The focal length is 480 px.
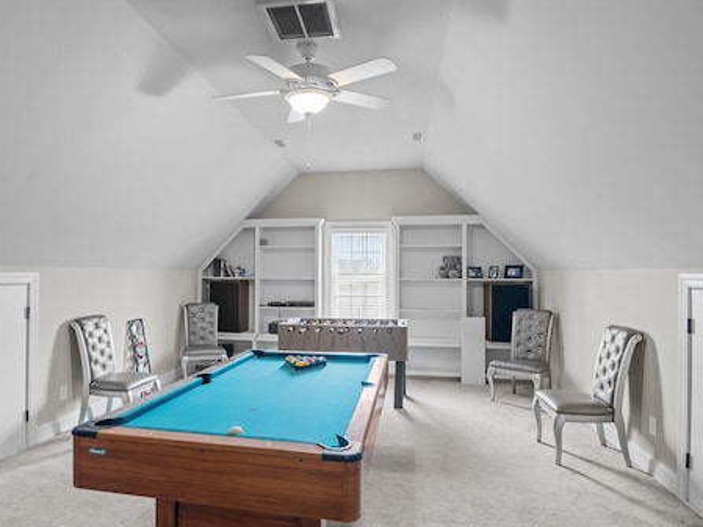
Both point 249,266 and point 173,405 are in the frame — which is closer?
point 173,405

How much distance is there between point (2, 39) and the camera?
7.14 feet

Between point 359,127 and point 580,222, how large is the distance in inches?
90.6

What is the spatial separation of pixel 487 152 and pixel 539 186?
0.58 m

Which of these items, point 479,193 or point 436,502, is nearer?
point 436,502

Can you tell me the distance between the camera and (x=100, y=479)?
1.77 metres

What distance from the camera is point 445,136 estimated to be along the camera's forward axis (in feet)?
15.9

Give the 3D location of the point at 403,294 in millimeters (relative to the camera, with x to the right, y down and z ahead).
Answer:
(713, 450, 6830)

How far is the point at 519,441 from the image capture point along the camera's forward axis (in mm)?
4160

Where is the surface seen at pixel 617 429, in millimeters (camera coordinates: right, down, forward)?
(2010, 1267, 3762)

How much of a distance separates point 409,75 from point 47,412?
13.4ft

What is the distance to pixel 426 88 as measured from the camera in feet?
13.1

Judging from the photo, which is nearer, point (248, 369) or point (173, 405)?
point (173, 405)

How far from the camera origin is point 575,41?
7.65ft

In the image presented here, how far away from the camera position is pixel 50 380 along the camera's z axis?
154 inches

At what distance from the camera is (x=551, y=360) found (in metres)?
5.79

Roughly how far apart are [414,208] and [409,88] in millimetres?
2992

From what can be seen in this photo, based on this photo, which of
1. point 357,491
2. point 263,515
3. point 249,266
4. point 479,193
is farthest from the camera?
point 249,266

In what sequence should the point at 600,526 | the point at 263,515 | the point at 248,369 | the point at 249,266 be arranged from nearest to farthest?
the point at 263,515 → the point at 600,526 → the point at 248,369 → the point at 249,266

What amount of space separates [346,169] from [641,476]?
4.92m

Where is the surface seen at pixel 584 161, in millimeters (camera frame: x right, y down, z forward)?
(1437, -628, 3109)

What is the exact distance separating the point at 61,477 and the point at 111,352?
1.41m

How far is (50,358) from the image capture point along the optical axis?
12.9 feet
